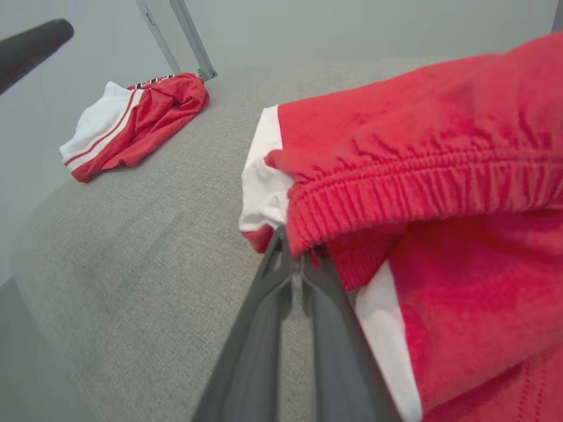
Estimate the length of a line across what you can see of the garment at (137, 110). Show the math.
Physical size ≈ 19.5 cm
Edge pixels: (69, 169), (181, 73)
Size in the image = √((181 − 69)² + (169 − 73)²) = 148 px
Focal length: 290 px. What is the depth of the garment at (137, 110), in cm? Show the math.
Distance from the camera = focal length × physical size ÷ size in the image = 290 × 19.5 ÷ 148 = 38.2 cm
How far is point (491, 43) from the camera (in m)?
0.53
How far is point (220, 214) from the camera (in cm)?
24.1
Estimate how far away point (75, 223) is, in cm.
32.1
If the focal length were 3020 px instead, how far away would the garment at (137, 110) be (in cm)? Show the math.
Distance from the camera = focal length × physical size ÷ size in the image = 3020 × 19.5 ÷ 148 = 397.9 cm
